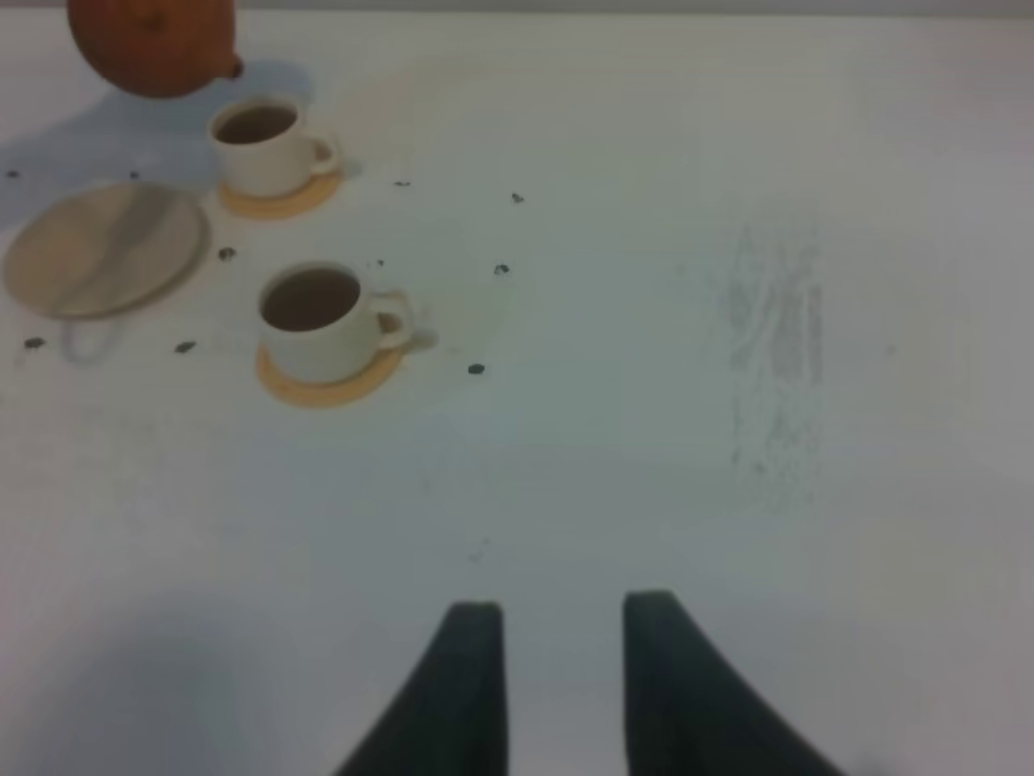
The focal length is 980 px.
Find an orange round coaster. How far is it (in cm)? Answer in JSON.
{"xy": [288, 206], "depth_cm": 57.4}
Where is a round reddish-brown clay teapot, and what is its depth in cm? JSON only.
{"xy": [152, 47], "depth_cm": 50.1}
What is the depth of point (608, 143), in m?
0.596
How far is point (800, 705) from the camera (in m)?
0.357
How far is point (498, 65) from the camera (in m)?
0.665
